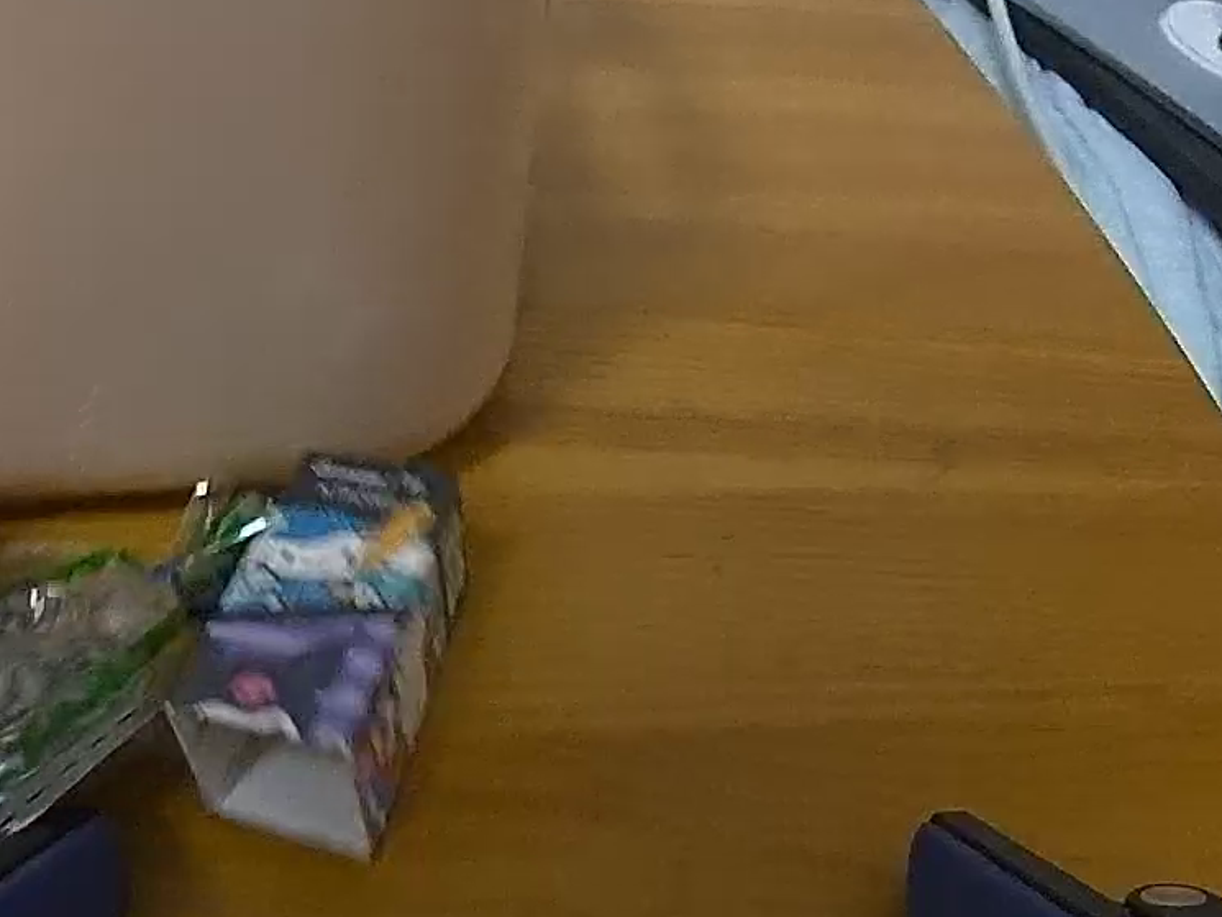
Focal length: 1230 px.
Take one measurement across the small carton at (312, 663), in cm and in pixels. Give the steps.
Real span ≈ 5.3 cm
Edge pixels: (257, 825), (381, 466)
Apparent span = √((381 - 257)² + (825 - 466)²) = 380 px
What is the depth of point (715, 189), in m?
0.277
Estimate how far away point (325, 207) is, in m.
0.153
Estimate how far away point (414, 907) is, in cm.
15.1
